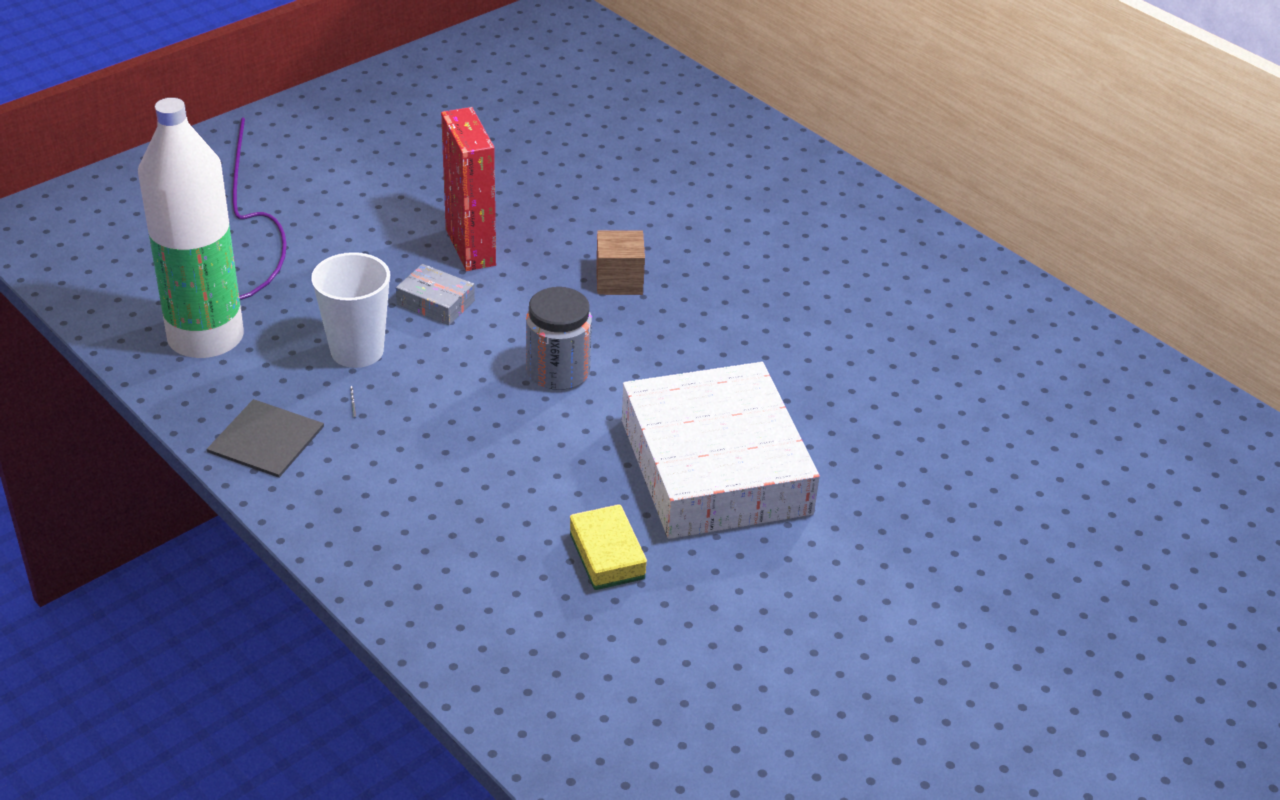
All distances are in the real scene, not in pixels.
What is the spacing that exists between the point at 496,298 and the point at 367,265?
18.6 cm

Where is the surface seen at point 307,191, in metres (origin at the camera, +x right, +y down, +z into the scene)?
(-0.432, -0.271, 2.303)

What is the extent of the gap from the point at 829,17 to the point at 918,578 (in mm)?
858

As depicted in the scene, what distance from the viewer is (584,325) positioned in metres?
1.985

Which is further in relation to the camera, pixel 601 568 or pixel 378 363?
pixel 378 363

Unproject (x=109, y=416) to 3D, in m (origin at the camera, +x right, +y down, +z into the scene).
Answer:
(-0.772, 0.024, 2.582)

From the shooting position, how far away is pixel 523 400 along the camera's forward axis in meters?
2.013

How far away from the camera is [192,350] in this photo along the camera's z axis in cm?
203.8

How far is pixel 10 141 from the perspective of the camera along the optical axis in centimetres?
222.9

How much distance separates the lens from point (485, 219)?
7.045 feet

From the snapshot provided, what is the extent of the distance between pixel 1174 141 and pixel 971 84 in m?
0.293

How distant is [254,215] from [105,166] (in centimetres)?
23.5

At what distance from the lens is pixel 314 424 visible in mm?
1961

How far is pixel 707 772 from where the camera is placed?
64.34 inches

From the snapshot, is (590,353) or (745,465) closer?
(745,465)

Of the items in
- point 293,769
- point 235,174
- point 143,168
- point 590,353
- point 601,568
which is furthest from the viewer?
point 293,769

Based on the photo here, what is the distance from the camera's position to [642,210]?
7.551ft

